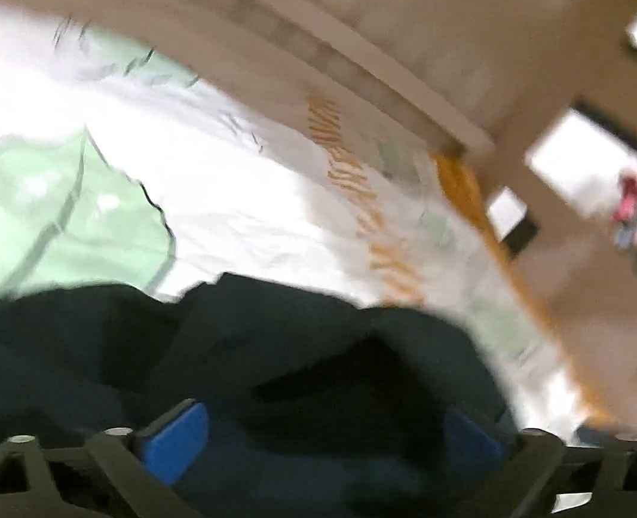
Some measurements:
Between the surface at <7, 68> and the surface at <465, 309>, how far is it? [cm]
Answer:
72.8
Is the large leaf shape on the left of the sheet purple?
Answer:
No, it's light green.
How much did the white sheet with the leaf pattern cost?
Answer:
The photo can't show what the sheet cost, so I can't tell.
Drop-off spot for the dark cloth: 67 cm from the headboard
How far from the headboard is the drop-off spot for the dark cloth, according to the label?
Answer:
67 cm
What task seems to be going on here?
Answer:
Handling dark cloth on a bed
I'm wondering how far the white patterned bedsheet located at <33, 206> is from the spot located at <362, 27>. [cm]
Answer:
94.0
